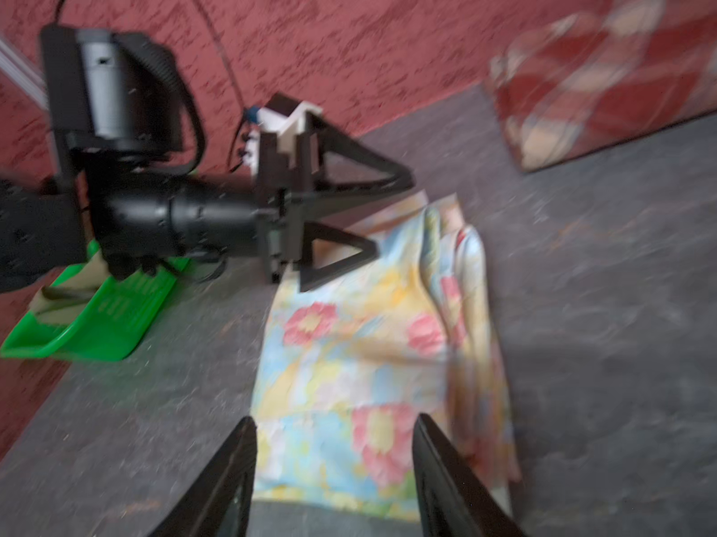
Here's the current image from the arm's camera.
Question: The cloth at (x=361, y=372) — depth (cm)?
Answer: around 20.9 cm

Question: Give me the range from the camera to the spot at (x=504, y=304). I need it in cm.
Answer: around 23.8 cm

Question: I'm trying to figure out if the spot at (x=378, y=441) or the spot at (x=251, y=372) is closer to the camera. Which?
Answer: the spot at (x=378, y=441)

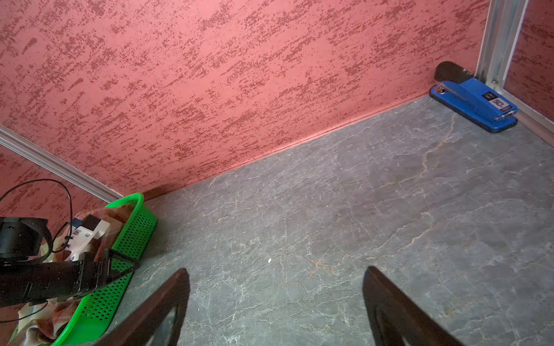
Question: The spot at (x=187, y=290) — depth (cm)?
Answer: around 9.6 cm

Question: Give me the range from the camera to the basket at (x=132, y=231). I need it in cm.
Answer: around 56.5 cm

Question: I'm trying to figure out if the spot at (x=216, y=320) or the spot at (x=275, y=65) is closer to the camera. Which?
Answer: the spot at (x=216, y=320)

